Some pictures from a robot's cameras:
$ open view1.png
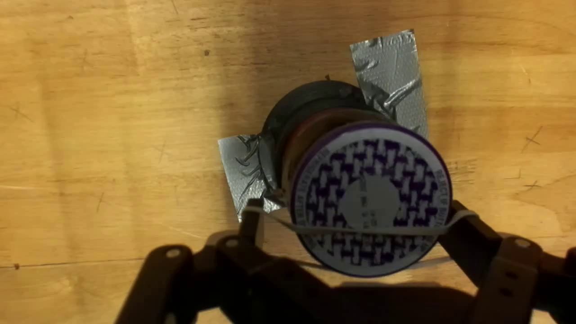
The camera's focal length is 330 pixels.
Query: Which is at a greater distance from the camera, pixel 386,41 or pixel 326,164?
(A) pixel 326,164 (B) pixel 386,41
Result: (B)
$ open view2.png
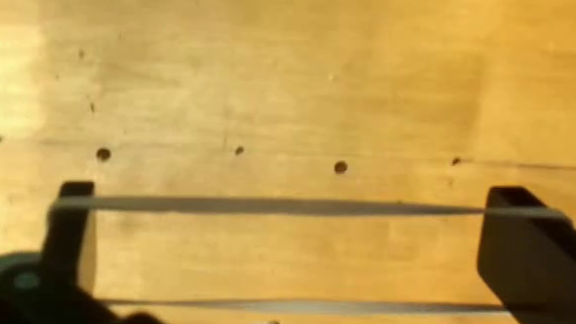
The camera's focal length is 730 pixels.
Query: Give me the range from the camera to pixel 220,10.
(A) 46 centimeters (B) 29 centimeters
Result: (A)
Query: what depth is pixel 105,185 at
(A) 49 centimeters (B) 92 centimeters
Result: (A)
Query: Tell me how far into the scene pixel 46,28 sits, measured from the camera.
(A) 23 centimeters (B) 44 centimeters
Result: (B)
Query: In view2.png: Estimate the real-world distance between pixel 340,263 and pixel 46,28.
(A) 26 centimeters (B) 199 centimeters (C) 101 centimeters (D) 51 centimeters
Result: (A)
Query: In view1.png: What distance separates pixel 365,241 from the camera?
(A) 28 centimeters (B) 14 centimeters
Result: (B)
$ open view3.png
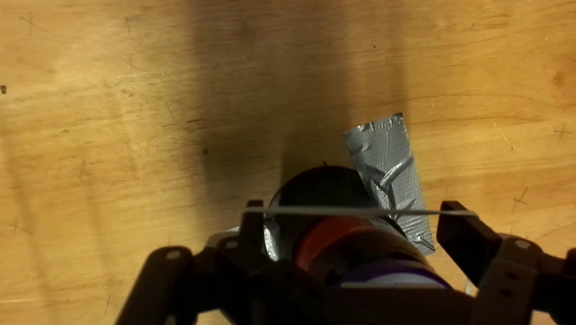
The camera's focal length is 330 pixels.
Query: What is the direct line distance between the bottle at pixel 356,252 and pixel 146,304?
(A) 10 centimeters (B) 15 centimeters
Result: (A)
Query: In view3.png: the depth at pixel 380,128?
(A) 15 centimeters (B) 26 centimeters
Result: (B)
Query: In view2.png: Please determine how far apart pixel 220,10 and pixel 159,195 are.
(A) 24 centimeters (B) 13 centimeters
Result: (B)
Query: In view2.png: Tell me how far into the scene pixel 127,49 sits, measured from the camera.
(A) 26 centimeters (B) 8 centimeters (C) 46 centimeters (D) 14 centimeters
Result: (C)
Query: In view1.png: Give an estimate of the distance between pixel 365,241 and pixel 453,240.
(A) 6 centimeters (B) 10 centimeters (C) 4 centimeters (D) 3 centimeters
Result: (C)
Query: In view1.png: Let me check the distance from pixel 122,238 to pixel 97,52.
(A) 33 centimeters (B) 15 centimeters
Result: (B)
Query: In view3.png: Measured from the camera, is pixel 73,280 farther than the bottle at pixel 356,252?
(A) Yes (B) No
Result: (A)
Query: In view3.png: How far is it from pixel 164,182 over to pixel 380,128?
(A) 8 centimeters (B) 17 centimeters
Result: (B)
